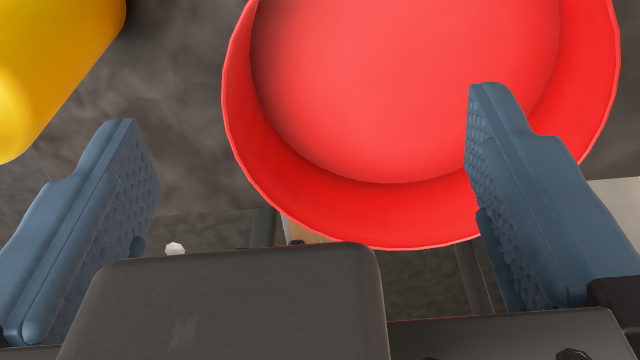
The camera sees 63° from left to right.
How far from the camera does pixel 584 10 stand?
1.190 feet

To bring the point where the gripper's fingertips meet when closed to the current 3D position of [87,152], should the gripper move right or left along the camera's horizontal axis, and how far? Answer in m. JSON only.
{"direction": "left", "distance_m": 0.057}

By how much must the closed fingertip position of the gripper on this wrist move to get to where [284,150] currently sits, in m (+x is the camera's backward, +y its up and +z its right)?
(-0.319, 0.015, -0.028)

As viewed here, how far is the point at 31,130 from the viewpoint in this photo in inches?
11.08

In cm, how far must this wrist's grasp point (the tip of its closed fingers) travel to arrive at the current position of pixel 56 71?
21.1

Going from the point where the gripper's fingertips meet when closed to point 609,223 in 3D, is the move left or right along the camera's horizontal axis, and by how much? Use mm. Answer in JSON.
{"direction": "right", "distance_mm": 58}

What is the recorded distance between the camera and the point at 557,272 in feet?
0.30

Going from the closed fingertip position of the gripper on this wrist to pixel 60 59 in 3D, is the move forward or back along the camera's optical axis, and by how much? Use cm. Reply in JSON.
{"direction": "forward", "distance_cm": 14.9}

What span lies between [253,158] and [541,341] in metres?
0.36

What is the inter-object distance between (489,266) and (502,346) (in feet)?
6.51

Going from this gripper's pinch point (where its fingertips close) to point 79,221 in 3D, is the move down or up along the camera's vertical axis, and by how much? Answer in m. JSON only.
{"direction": "down", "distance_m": 0.021}

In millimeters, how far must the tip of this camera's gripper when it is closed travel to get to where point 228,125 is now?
233

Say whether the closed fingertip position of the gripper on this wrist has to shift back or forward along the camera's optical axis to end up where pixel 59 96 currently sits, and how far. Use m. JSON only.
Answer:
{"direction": "forward", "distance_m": 0.150}

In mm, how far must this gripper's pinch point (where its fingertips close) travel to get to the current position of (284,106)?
312

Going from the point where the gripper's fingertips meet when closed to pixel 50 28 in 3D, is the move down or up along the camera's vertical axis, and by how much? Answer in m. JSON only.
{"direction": "up", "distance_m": 0.076}

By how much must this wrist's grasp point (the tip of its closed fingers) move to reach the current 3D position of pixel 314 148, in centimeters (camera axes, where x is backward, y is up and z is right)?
(-33.3, 1.8, -0.1)

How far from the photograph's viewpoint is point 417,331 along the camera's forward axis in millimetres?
72

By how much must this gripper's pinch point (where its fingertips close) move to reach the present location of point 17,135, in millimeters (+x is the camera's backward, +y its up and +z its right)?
(-117, 12, -153)

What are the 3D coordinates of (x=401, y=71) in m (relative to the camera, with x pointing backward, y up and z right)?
(-0.443, 0.091, 0.069)

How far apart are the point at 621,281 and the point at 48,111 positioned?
11.70 inches
